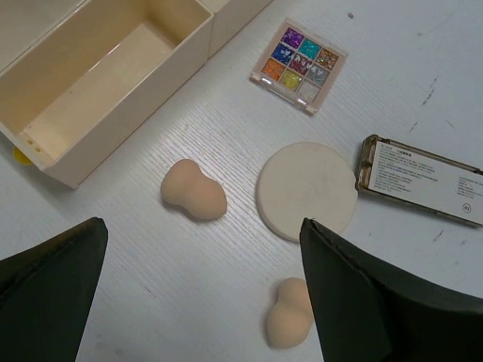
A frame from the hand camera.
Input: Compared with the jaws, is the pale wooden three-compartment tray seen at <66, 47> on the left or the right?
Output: left
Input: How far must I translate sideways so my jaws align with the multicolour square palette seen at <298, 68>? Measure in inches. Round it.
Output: right by 3
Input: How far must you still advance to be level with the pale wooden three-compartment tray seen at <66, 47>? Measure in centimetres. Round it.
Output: 18
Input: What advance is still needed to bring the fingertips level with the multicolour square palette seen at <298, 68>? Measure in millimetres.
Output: 224
